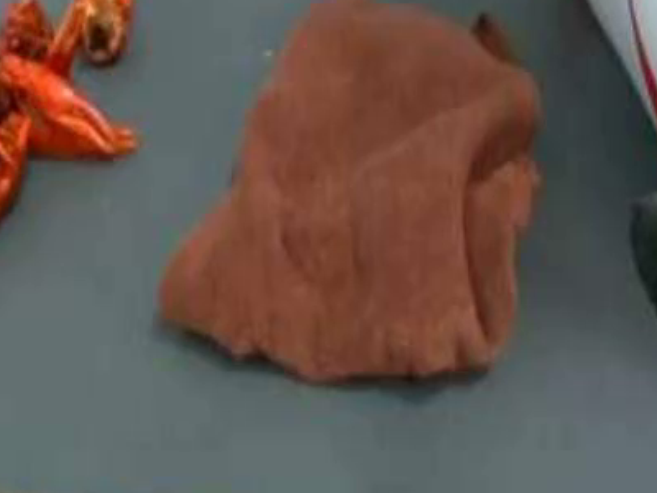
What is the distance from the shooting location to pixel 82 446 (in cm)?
25.2

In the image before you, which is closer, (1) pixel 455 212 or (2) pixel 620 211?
(1) pixel 455 212

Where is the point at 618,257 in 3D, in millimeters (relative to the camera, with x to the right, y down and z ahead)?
(103, 2, 304)

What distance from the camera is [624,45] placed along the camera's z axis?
34.5 centimetres

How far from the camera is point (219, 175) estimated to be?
0.358 meters

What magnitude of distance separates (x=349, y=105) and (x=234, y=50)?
0.431 ft

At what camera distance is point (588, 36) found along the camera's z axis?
0.430 meters

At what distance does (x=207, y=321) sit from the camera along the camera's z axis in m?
0.272

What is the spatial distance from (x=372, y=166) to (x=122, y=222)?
0.114 m

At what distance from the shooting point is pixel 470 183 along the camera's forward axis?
273mm

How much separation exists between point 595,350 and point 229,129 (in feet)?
0.618

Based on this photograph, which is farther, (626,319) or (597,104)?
(597,104)

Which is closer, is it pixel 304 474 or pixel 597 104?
pixel 304 474

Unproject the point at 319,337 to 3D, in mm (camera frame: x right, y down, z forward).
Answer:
(-4, 22, 266)

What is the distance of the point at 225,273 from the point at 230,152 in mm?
107

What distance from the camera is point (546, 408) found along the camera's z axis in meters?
0.256

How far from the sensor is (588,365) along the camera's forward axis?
0.268m

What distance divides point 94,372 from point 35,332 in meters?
0.032

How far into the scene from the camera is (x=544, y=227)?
318 mm

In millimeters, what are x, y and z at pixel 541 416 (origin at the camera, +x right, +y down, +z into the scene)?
(63, 38, 255)

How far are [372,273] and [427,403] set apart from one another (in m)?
0.035
